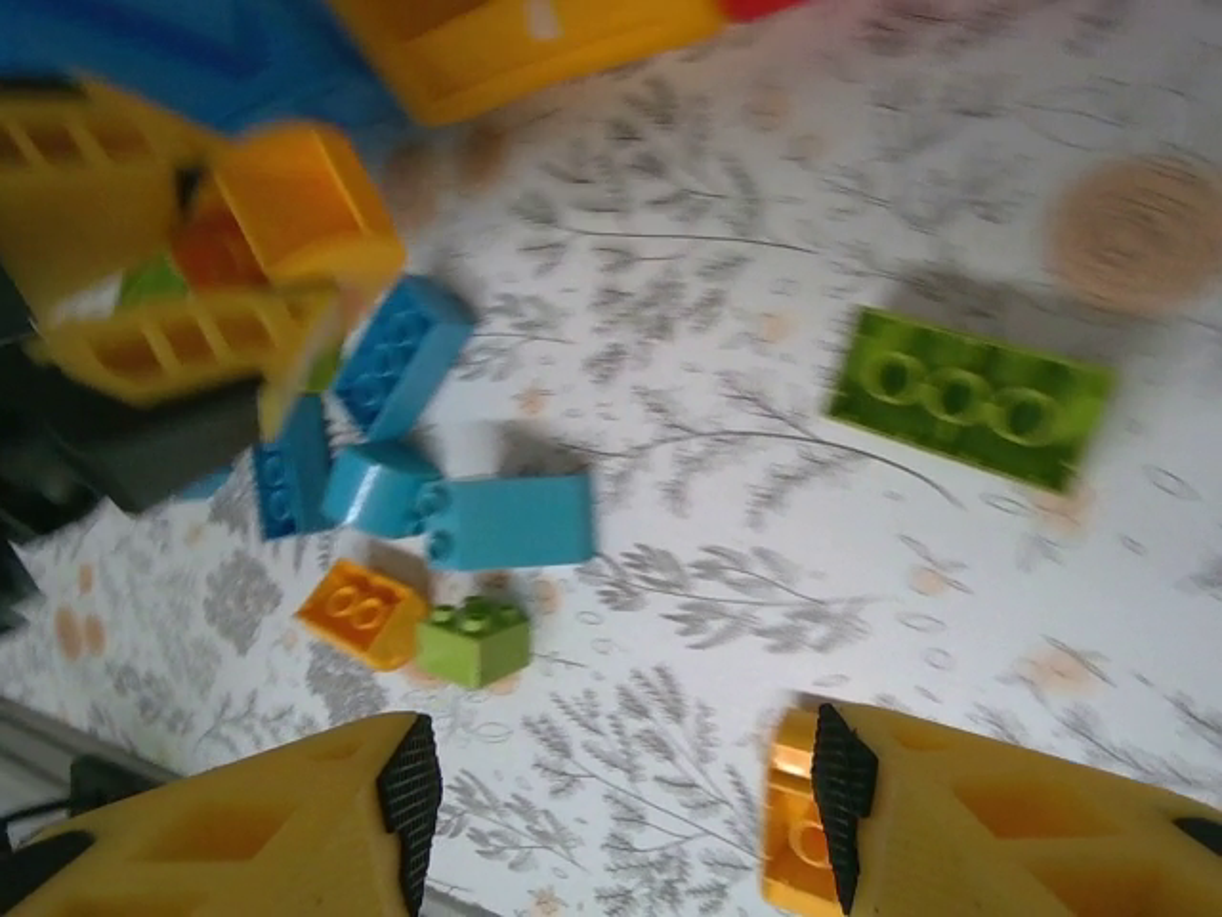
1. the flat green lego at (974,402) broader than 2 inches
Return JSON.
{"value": false}
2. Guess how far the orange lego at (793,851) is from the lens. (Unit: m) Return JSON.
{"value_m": 0.22}
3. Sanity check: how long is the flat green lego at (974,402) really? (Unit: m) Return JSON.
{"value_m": 0.06}
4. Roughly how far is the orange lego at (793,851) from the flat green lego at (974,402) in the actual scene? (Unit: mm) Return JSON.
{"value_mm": 141}
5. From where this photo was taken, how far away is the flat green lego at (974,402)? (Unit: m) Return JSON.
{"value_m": 0.19}
